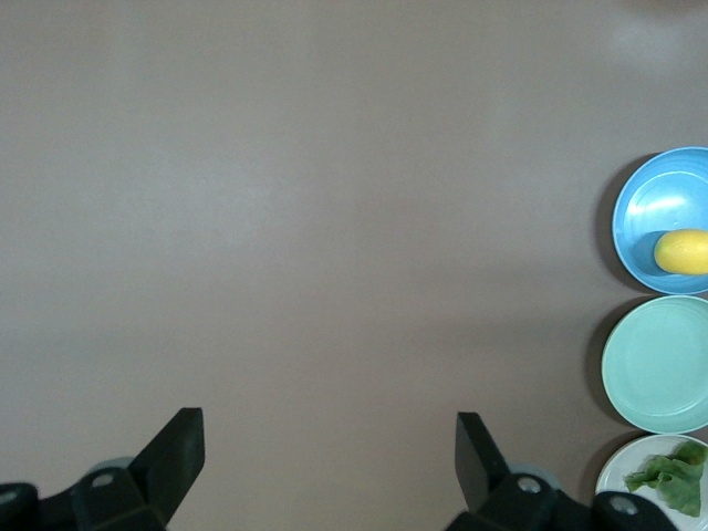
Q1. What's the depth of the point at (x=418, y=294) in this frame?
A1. 60.4 cm

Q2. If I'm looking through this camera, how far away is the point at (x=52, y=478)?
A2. 63.1 cm

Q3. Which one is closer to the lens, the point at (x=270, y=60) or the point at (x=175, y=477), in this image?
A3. the point at (x=175, y=477)

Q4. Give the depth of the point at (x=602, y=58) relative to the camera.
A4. 57.5 cm

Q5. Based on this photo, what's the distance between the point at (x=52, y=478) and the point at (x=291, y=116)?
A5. 63.4 cm

